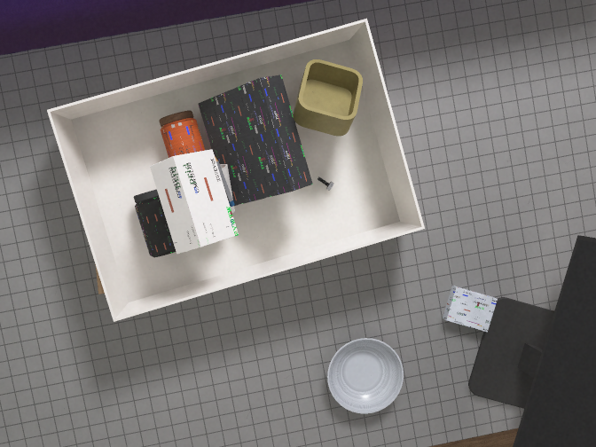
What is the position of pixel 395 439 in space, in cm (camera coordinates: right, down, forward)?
(20.8, 46.4, 151.7)

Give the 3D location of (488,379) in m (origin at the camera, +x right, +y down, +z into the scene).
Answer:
(0.406, 0.333, 1.518)

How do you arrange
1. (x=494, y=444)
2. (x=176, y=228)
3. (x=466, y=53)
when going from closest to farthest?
(x=176, y=228) → (x=466, y=53) → (x=494, y=444)

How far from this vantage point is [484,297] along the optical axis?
1.487 m

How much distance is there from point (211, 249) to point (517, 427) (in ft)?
2.514

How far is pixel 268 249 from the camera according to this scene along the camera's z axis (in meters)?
1.461

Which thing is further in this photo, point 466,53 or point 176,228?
point 466,53

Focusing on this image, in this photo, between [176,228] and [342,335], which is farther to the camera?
[342,335]

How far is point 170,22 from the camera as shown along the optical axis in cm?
166.5

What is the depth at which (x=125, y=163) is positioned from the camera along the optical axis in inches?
55.97

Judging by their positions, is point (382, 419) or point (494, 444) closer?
point (382, 419)

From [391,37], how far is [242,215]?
481mm

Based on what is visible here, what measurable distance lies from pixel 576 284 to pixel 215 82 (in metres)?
0.810

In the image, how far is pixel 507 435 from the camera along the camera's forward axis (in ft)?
7.248

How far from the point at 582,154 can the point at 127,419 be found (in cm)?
111.2

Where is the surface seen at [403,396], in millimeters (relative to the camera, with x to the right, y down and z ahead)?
(224, 371, 1513)

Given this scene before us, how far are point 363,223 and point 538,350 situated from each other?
1.444ft

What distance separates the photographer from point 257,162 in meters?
1.323

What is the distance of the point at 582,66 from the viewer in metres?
1.505

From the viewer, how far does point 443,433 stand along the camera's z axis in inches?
60.11

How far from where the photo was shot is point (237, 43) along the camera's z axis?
4.696 feet

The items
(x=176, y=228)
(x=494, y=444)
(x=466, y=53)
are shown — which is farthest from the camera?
(x=494, y=444)

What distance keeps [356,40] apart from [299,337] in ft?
2.032
